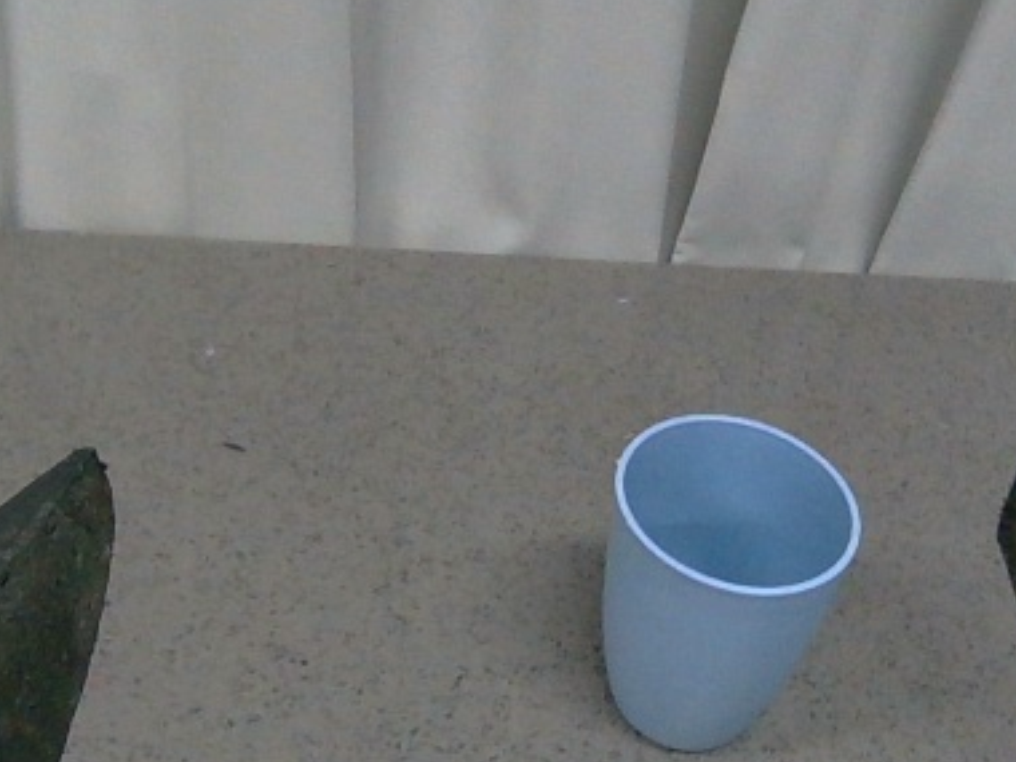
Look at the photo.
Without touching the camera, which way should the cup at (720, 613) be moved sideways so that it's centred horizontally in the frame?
Left
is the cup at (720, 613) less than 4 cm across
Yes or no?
No
